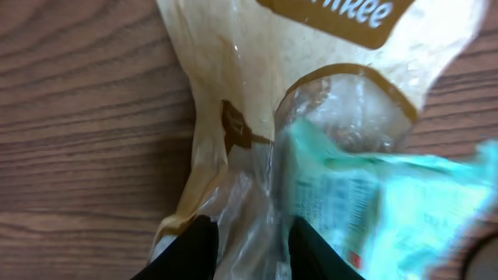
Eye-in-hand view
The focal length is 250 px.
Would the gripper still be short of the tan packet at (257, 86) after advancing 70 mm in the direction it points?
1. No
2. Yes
1. No
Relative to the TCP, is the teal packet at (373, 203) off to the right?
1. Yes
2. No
1. Yes
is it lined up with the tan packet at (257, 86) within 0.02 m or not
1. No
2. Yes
1. No
